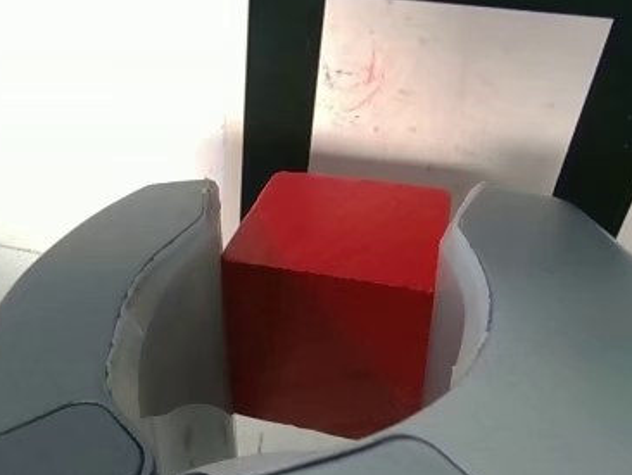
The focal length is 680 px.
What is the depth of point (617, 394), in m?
0.065
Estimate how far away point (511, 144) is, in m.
0.163
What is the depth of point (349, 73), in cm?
16.4
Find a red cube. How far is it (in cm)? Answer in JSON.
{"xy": [320, 335], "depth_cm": 11.8}
